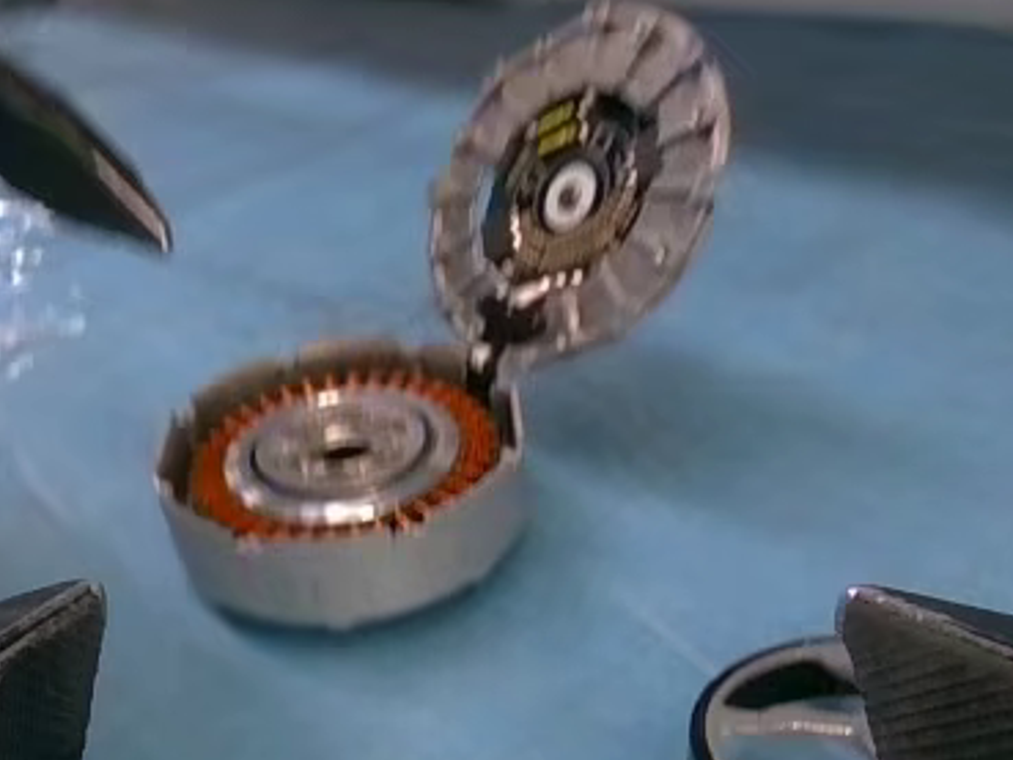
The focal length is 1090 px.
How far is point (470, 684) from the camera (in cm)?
24.3
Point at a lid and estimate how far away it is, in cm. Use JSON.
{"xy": [591, 152], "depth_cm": 27.8}
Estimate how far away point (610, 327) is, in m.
0.26
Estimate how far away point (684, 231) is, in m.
0.25
